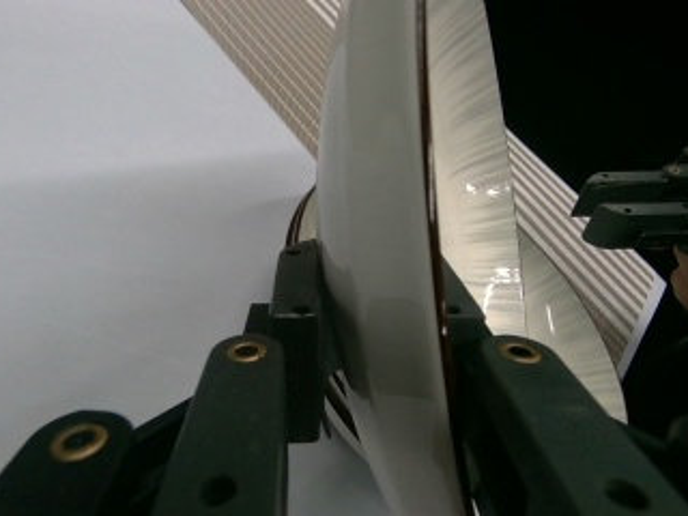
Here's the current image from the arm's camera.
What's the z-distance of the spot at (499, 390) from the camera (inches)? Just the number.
2.7
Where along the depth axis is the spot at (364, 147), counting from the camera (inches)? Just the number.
2.8
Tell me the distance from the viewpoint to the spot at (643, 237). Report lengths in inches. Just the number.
9.0
